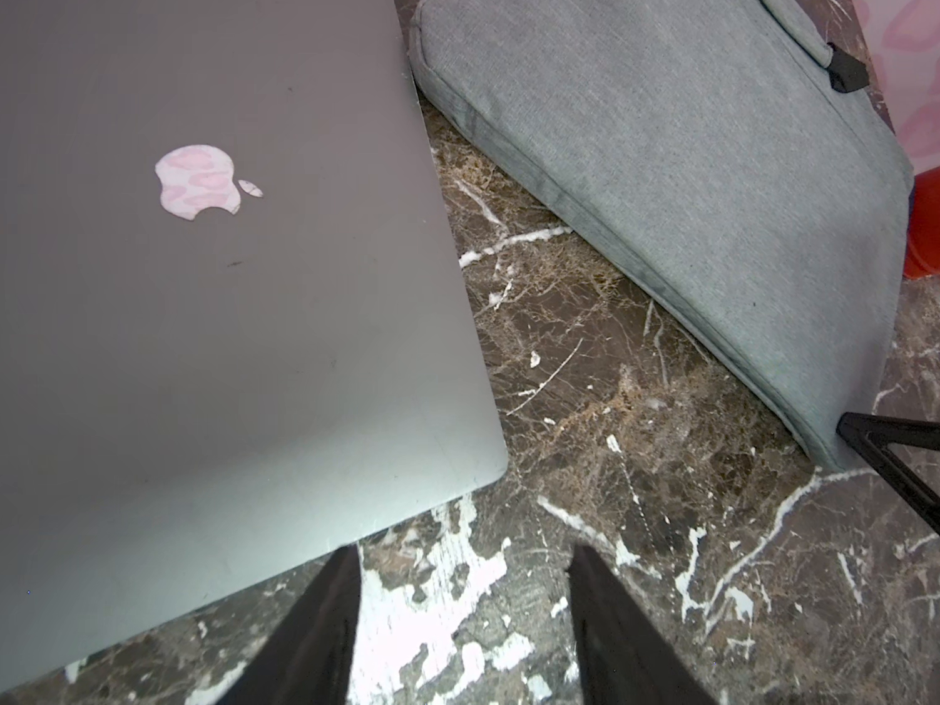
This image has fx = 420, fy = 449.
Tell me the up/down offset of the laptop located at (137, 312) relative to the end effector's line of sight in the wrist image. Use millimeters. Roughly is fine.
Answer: 21 mm up
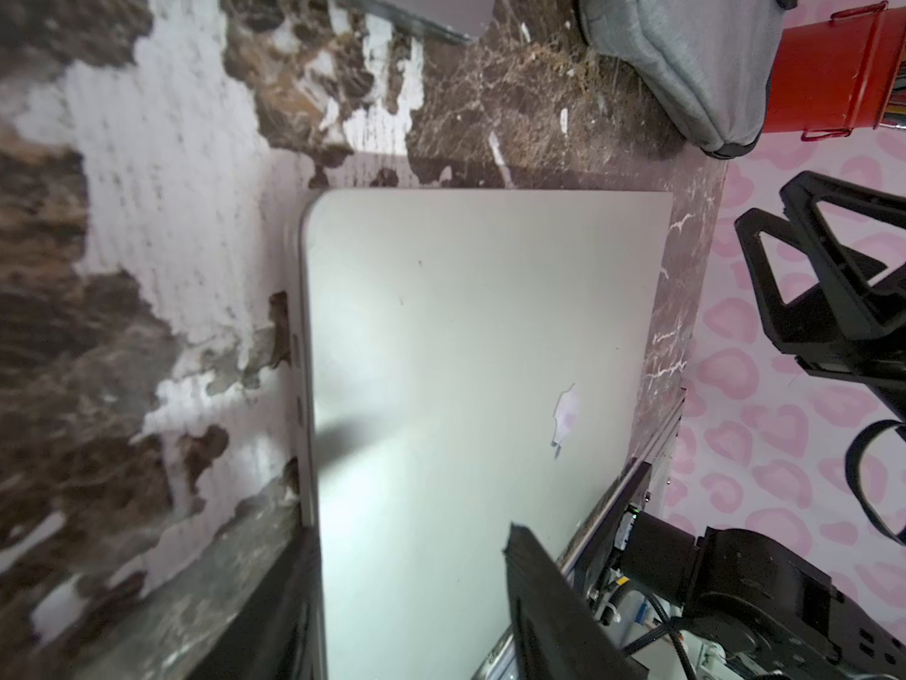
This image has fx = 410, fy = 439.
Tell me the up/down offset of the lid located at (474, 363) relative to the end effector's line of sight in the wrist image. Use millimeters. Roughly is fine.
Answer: 10 mm up
